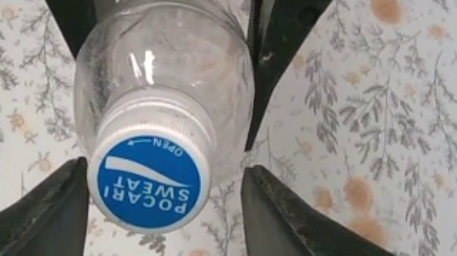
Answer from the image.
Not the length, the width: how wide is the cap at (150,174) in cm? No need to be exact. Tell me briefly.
From the image, the width of the cap at (150,174) is estimated at 3 cm.

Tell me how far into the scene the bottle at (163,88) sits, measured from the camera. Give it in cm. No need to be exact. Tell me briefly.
Along the camera's viewing axis, the bottle at (163,88) is 15 cm out.

